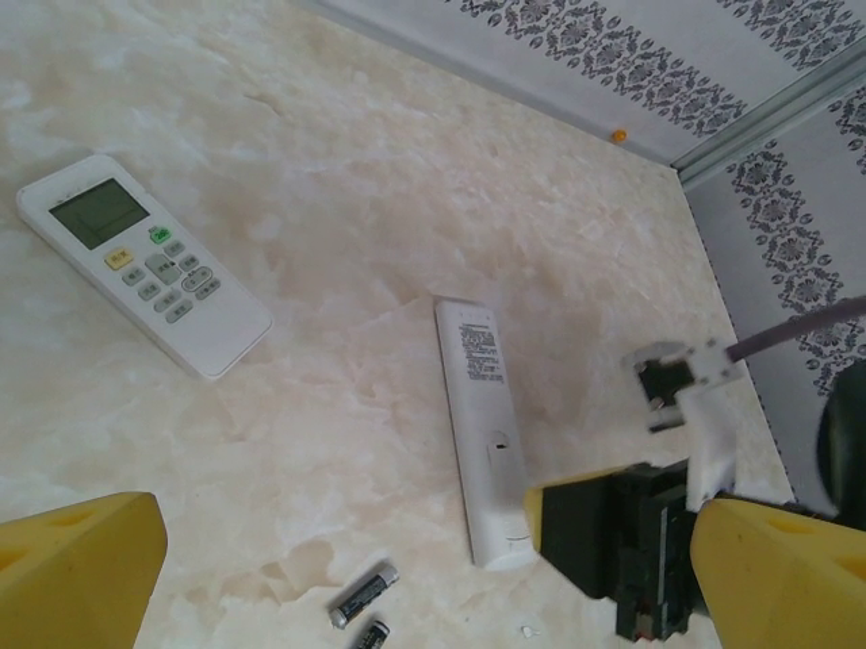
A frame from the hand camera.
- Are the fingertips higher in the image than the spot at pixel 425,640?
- Yes.
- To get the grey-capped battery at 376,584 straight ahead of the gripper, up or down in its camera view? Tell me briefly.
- Down, in the camera frame.
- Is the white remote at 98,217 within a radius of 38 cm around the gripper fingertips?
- yes
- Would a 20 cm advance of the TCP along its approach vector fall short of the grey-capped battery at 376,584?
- no
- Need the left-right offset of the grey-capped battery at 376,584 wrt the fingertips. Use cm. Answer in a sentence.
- I'd say 2.7 cm to the left.
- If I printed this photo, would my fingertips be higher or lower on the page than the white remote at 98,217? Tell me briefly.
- The fingertips are lower in the photo.
